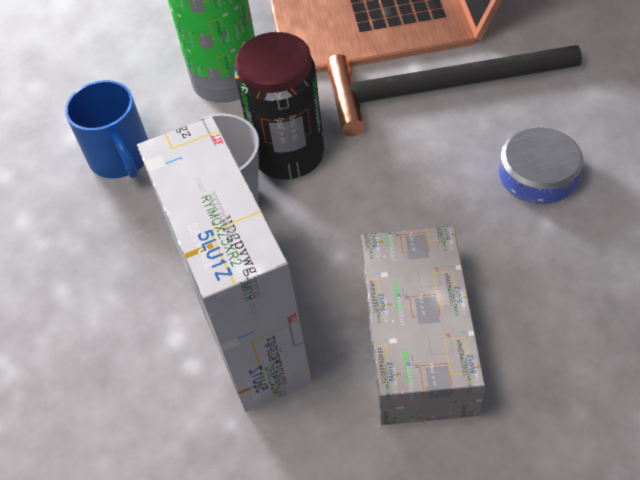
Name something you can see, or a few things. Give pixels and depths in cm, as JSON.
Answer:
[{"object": "jar", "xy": [281, 103], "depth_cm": 83.3}]

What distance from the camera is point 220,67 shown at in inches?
38.06

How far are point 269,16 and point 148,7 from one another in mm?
168

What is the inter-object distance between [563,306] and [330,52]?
428mm

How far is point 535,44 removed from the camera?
1.029m

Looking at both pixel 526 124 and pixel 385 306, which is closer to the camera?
pixel 385 306

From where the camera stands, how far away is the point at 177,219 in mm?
654

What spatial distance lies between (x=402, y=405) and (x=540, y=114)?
0.413m

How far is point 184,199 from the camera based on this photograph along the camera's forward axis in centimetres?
66.5

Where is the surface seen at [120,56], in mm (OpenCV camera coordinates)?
(-256, -235, 1075)

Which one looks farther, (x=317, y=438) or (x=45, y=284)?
(x=45, y=284)

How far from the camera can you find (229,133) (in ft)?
2.920

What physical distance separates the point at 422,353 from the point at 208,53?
0.437 metres

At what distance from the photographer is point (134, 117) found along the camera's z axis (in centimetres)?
91.9

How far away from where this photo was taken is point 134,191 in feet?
3.100

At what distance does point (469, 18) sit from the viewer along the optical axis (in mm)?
1042

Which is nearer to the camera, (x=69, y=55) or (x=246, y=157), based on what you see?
(x=246, y=157)

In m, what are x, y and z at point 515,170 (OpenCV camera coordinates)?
(0.204, -0.073, 0.876)
